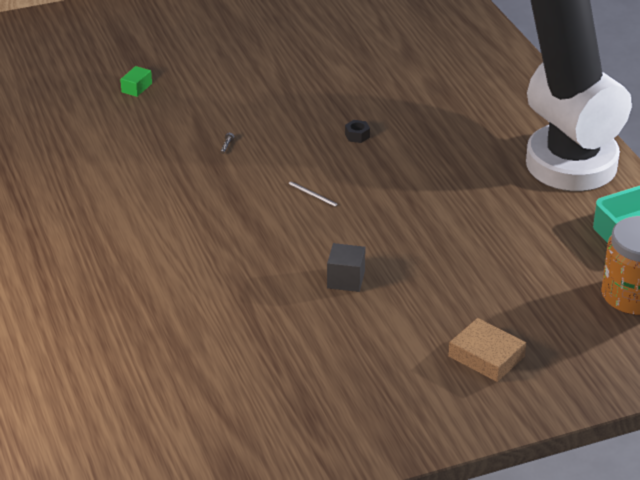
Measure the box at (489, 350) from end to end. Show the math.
True size ≈ 7.8 cm
Endpoints: (458, 334), (515, 364)
Size in the image = √((515 - 458)² + (364 - 334)²) = 64 px
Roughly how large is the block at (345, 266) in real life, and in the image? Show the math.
True size ≈ 5.6 cm
Endpoints: (343, 289), (348, 245)
Size in the image = √((348 - 343)² + (289 - 245)²) = 44 px
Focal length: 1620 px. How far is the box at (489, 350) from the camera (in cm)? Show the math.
Depth = focal length · true size / size in the image = 1620 · 7.8 / 64 = 197.4 cm
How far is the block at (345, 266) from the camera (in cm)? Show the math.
Depth = focal length · true size / size in the image = 1620 · 5.6 / 44 = 206.2 cm
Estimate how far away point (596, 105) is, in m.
2.144
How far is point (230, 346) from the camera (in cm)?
197.0
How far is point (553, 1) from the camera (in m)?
2.030
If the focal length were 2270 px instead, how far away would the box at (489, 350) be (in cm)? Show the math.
Depth = focal length · true size / size in the image = 2270 · 7.8 / 64 = 276.7 cm
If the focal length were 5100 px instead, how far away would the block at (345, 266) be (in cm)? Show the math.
Depth = focal length · true size / size in the image = 5100 · 5.6 / 44 = 649.1 cm
